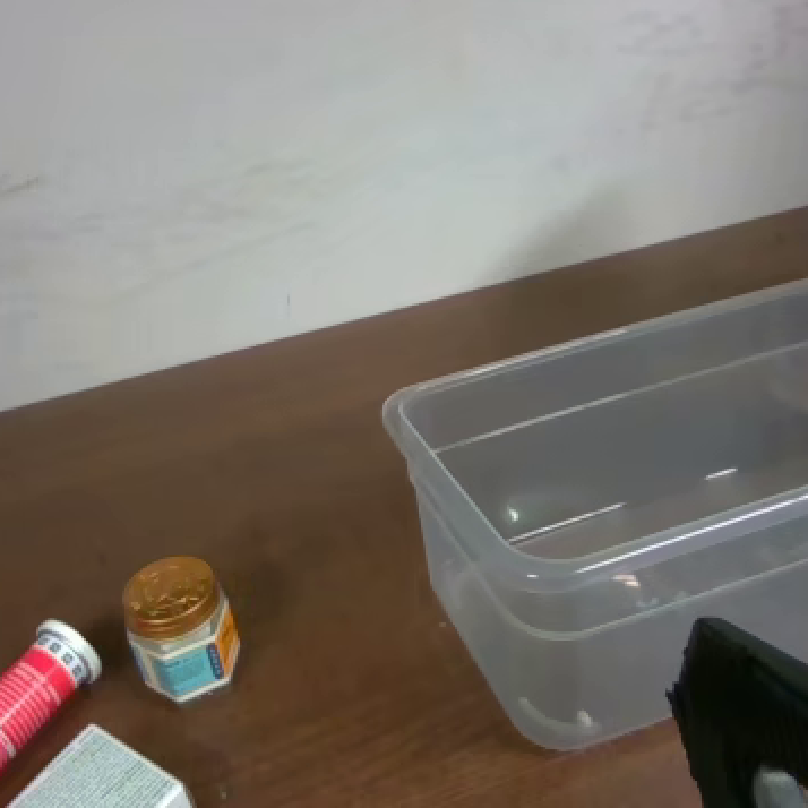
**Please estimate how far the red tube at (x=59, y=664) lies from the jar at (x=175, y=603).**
Roughly 61 mm

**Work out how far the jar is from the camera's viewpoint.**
Roughly 295 mm

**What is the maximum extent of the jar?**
Roughly 60 mm

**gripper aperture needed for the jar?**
Roughly 41 mm

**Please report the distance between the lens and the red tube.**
Roughly 308 mm

